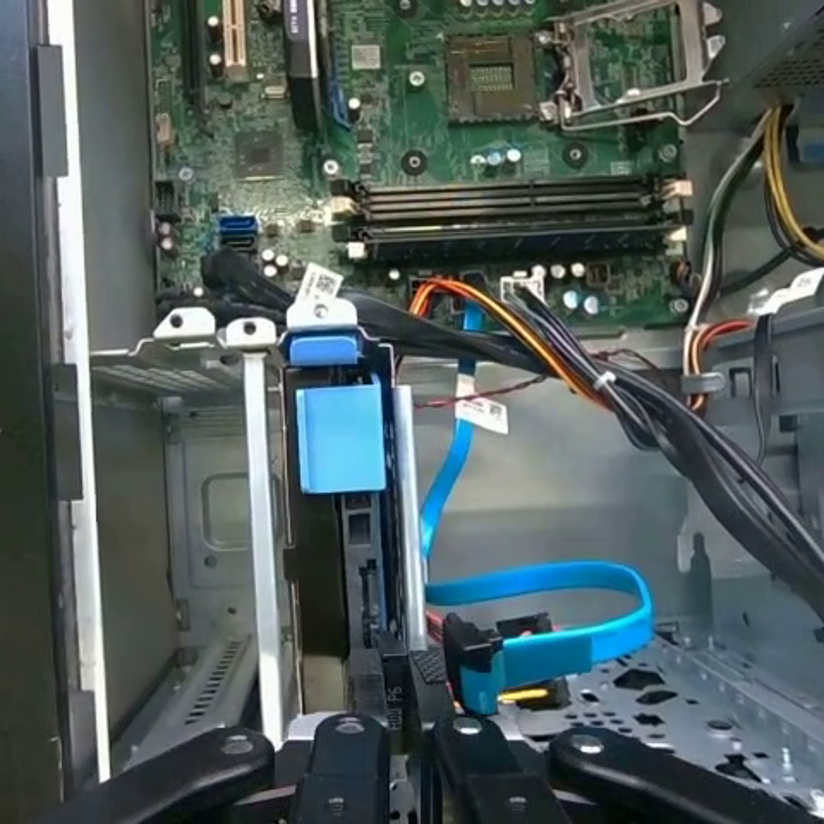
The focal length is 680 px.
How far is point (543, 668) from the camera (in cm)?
15.3
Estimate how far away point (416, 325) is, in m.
0.249
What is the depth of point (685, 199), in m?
0.321
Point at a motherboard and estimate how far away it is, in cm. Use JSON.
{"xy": [381, 141], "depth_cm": 31.6}
